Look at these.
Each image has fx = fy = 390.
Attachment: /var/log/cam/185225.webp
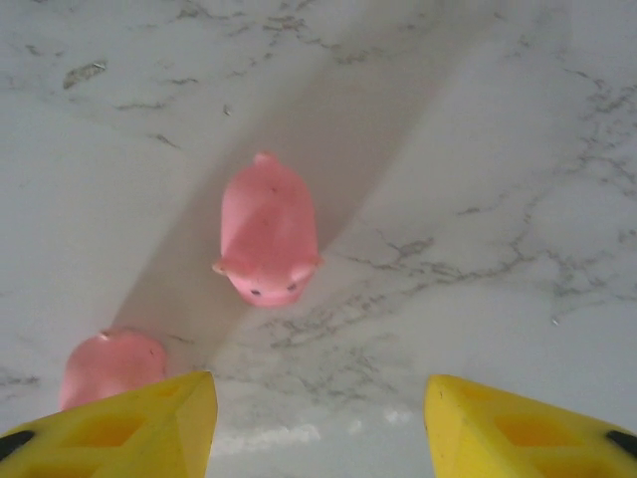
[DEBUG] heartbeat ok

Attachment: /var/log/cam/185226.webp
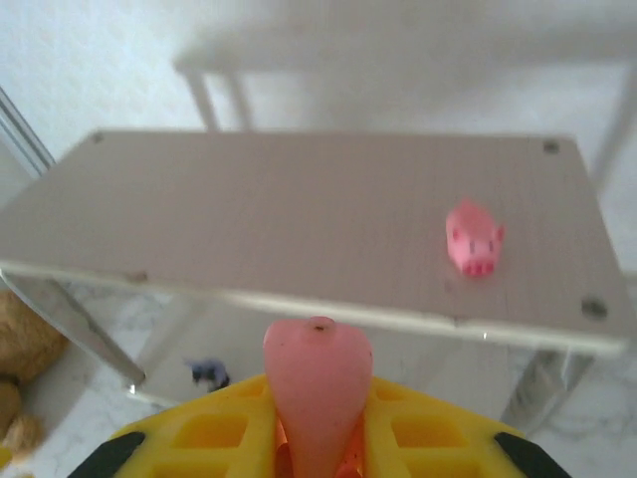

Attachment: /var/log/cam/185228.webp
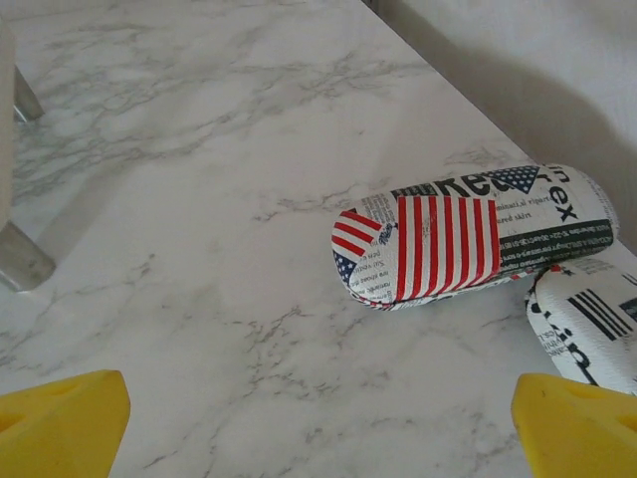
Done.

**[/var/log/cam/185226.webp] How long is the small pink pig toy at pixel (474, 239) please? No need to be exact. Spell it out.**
two inches

